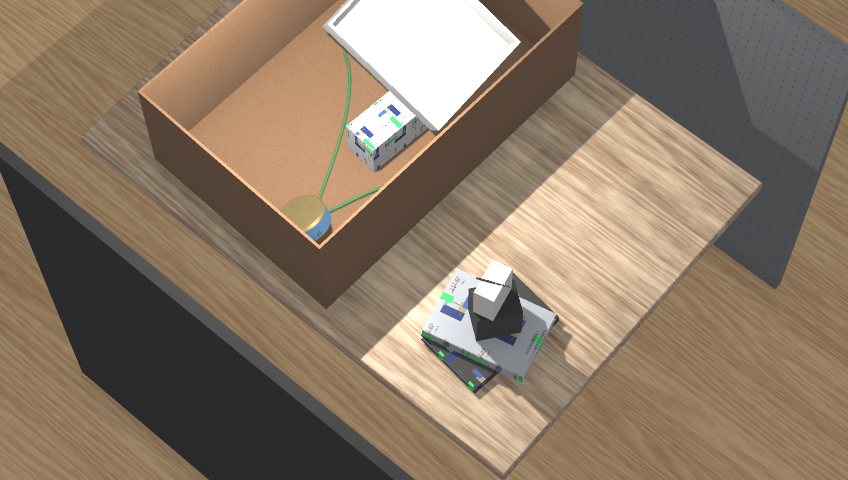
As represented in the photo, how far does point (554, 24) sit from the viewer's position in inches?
130.79

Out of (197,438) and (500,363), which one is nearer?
(500,363)

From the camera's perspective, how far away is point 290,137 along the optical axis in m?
3.350

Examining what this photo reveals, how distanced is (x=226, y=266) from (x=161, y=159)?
0.804m

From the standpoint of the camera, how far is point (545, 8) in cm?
330.6

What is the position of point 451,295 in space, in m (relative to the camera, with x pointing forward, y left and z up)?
(3.180, -0.044, -0.088)

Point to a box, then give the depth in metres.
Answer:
(491,292), 3.020 metres

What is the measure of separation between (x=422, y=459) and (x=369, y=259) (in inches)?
31.45

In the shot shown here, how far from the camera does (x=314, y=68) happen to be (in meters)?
3.409

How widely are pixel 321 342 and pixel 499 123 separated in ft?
2.965

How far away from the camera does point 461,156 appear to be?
10.613 ft

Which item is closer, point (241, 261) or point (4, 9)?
point (241, 261)

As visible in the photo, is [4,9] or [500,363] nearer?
[500,363]

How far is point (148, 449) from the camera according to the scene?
12.852ft

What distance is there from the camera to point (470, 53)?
3.294 metres

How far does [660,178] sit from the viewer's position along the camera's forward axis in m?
3.316

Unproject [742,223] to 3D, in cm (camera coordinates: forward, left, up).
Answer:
(395.4, -62.7, 3.2)

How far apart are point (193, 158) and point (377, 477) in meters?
0.595
